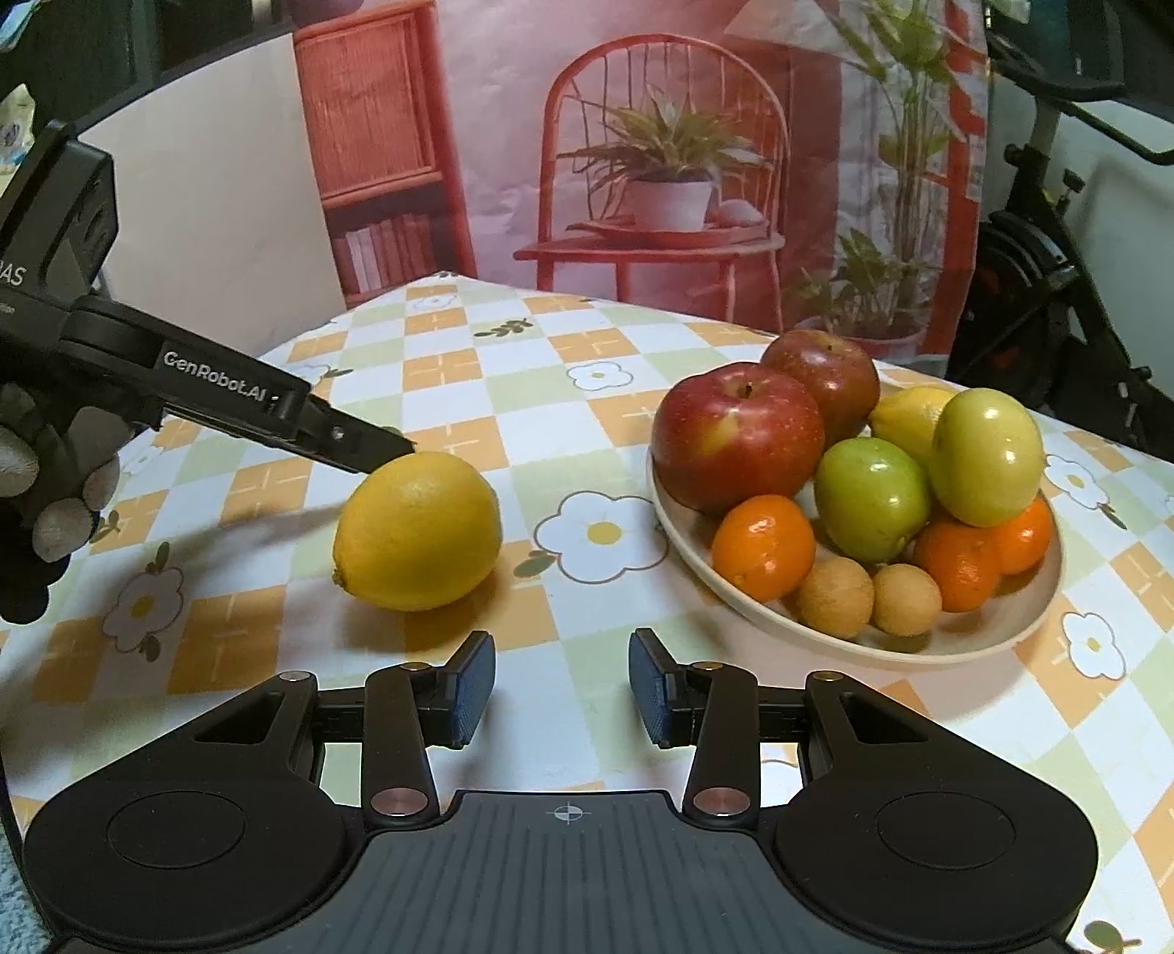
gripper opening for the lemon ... 59 mm
